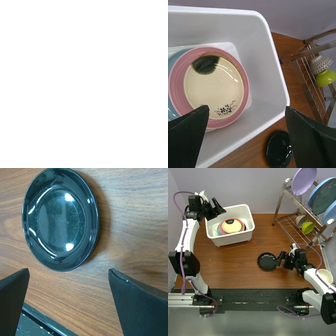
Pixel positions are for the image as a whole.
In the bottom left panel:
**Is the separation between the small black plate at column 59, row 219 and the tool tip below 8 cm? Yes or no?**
No.

